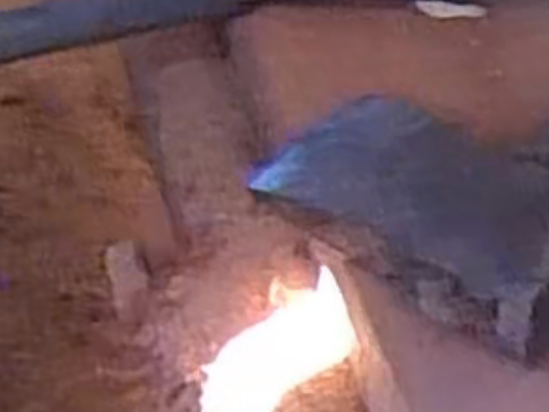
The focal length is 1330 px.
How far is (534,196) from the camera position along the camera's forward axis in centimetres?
41.3

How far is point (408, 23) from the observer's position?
50.8 centimetres

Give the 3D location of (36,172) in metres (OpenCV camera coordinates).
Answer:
(-0.161, -0.024, 0.925)

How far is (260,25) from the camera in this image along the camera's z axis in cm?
51.1

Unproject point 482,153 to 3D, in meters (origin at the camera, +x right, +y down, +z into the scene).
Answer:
(0.069, -0.017, 0.437)

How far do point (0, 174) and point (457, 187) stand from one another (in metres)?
0.530

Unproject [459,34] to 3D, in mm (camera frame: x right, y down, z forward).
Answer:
(71, -66, 504)

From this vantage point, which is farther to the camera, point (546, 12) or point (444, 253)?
point (546, 12)

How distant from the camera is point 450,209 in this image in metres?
0.412

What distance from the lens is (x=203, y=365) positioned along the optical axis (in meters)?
0.485

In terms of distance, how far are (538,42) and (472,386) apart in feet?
0.510

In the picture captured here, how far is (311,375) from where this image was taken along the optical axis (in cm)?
49.4

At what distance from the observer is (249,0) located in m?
0.510

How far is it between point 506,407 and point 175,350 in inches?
5.61

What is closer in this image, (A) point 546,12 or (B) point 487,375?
(B) point 487,375

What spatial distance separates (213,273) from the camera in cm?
51.3

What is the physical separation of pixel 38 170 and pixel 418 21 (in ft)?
1.559

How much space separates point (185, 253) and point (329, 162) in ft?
0.354

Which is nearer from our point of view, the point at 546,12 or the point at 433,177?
the point at 433,177

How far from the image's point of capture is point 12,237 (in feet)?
2.840

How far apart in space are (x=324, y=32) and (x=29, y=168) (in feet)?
1.476
